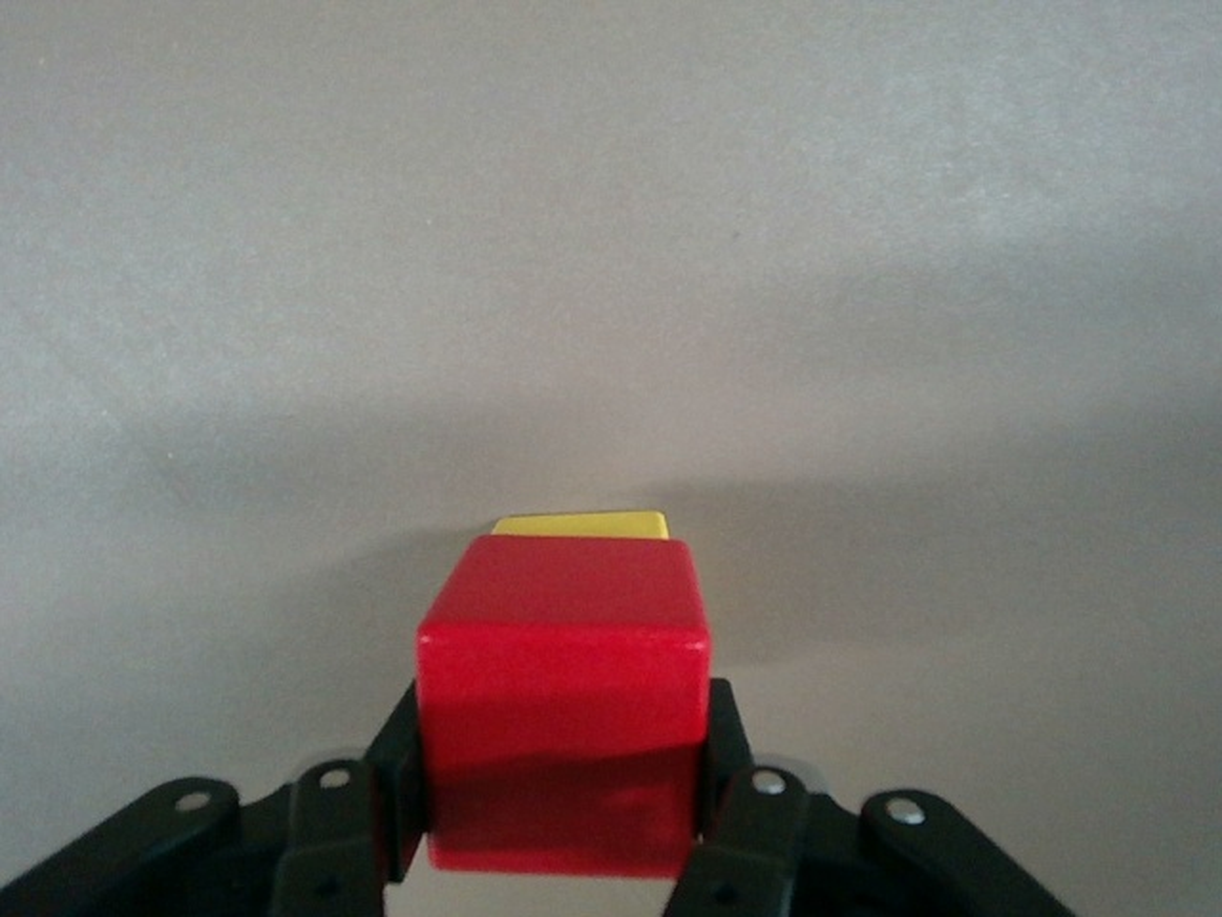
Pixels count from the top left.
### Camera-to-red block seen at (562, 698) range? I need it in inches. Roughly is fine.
5in, roughly.

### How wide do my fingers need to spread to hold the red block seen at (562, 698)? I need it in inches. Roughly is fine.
2in, roughly.

